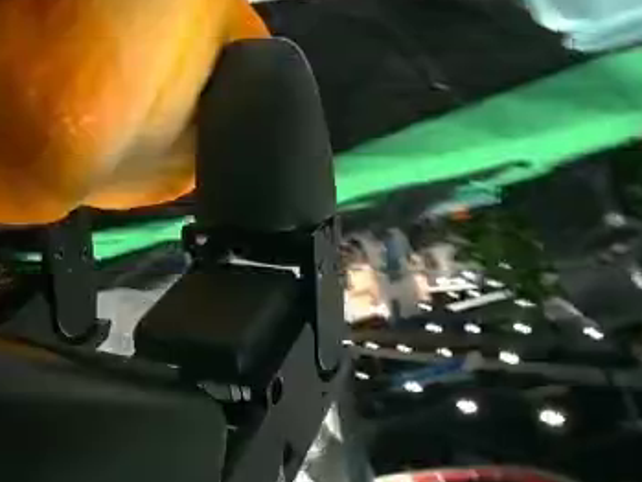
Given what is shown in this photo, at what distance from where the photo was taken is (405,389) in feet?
19.077

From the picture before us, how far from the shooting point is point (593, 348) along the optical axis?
19.094 feet

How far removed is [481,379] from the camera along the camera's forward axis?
5.836 metres

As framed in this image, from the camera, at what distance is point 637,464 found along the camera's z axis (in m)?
5.125

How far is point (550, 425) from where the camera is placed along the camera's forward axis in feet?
18.621

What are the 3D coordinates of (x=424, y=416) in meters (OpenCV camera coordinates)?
(0.781, 1.362, 5.759)

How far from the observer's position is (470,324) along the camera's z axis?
588.5cm

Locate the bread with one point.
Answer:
[34,87]

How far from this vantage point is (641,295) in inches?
94.74

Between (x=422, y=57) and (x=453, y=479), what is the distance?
517.2 cm

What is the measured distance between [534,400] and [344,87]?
209.61 inches

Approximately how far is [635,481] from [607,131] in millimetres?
4562

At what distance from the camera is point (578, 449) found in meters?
5.535

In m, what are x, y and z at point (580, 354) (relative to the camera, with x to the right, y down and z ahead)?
(1.968, 0.866, 5.810)

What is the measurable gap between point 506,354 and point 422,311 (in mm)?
724
